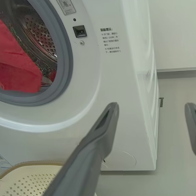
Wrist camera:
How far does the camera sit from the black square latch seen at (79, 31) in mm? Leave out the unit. 311
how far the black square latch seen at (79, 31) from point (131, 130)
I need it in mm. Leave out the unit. 242
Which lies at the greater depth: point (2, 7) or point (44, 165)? point (2, 7)
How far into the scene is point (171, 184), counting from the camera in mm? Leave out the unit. 463
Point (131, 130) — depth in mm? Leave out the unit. 403
